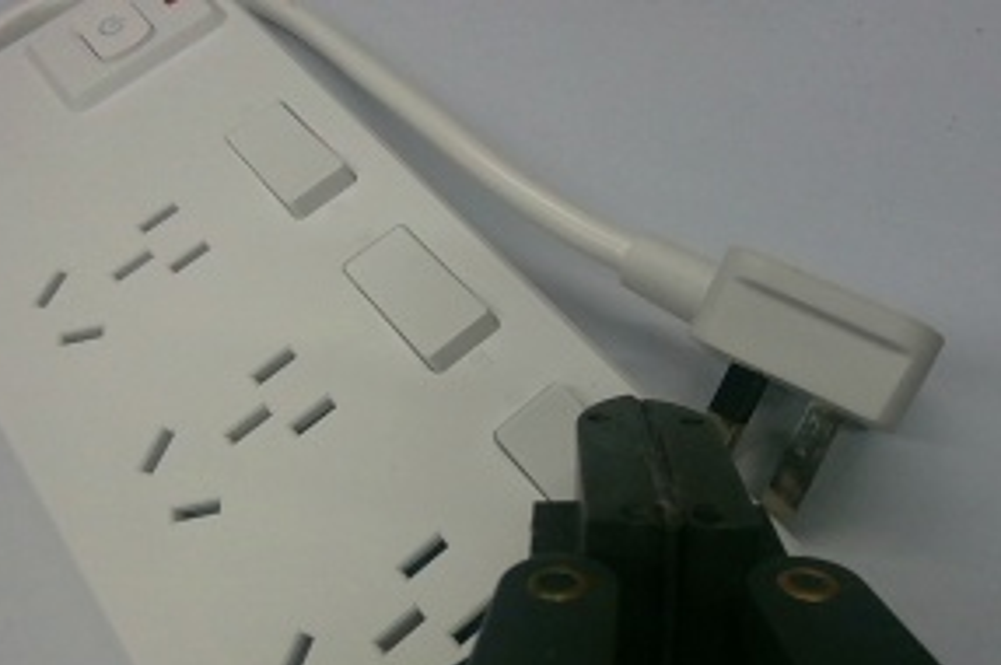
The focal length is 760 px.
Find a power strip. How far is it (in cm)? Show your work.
Location: (288, 383)
Edges: (28, 471), (460, 225)
Apparent size = √((460 − 28)² + (471 − 225)²) = 497 px
True size ≈ 8.5 cm
Distance = focal length × true size ÷ apparent size = 760 × 8.5 ÷ 497 = 13.0 cm
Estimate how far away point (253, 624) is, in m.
0.115
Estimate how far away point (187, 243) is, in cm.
14.4
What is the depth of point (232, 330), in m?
0.136
